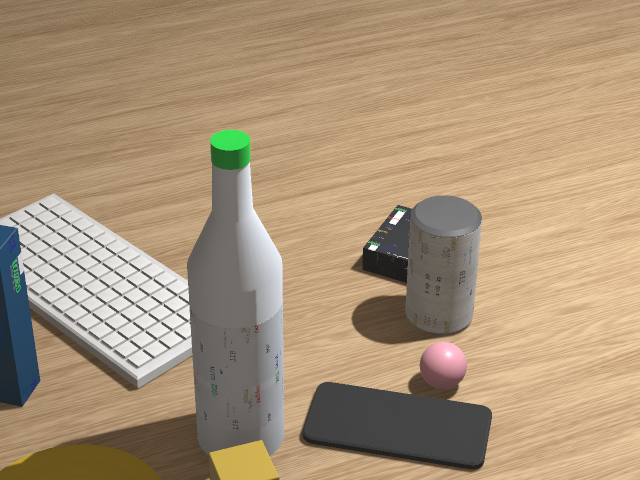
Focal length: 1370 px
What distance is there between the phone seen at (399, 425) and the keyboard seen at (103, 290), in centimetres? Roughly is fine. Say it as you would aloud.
Thirty-four centimetres.
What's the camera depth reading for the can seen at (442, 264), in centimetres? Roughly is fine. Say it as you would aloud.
One hundred twenty-six centimetres.
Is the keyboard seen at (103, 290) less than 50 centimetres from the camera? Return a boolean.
False
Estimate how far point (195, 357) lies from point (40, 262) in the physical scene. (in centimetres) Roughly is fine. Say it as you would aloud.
Thirty-one centimetres.
